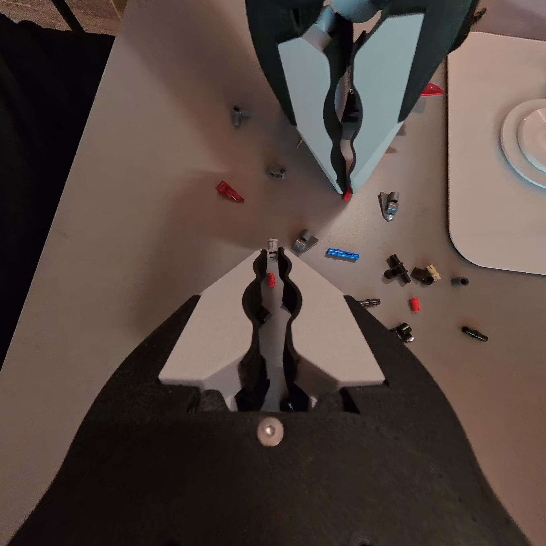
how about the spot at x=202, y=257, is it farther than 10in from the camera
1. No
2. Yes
1. No
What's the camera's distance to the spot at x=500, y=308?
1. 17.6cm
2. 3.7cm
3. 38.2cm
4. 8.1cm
1. 17.6cm
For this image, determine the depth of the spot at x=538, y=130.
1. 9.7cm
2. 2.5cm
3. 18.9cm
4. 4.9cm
3. 18.9cm
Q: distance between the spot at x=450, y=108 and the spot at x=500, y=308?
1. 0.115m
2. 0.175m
2. 0.175m
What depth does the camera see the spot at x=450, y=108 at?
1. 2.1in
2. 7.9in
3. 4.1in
2. 7.9in
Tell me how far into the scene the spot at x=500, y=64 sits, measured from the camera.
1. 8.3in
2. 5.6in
1. 8.3in
